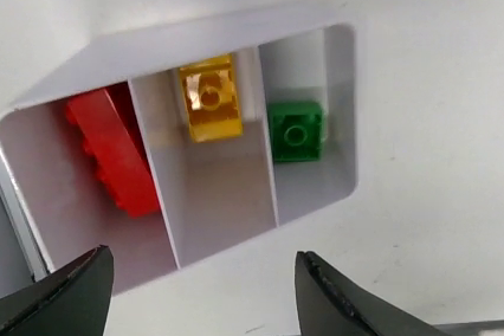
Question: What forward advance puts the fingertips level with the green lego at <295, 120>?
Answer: Looks like 14.1 centimetres.

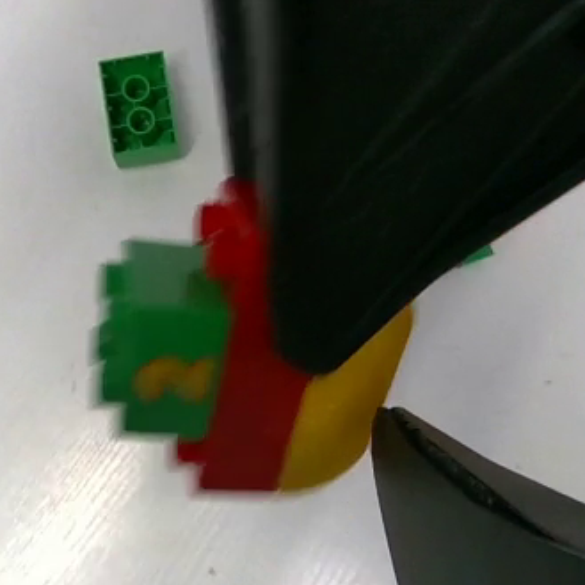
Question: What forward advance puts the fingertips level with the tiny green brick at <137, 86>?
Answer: Looks like 22.4 centimetres.

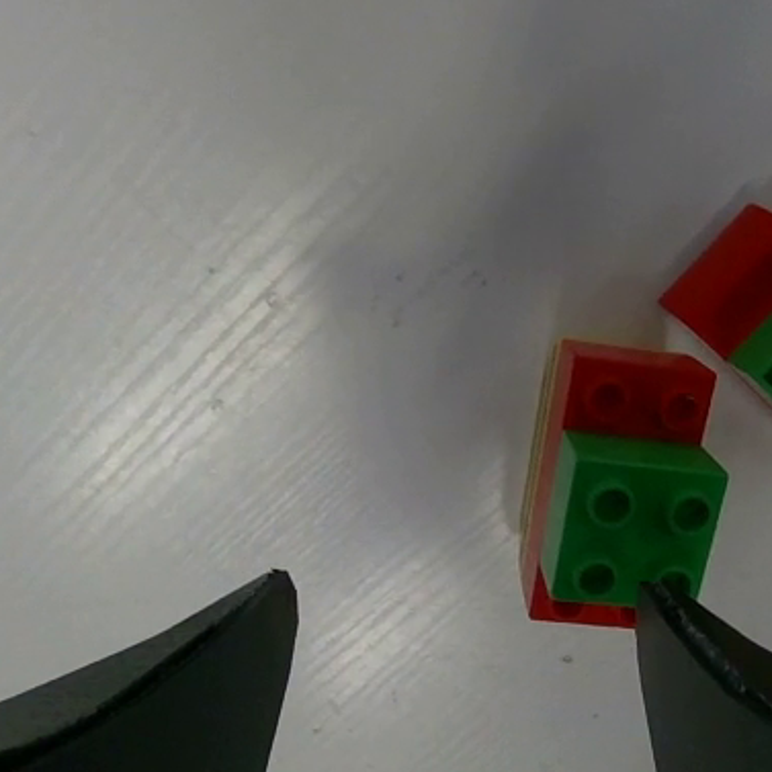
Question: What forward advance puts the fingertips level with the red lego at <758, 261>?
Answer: Looks like 7.7 centimetres.

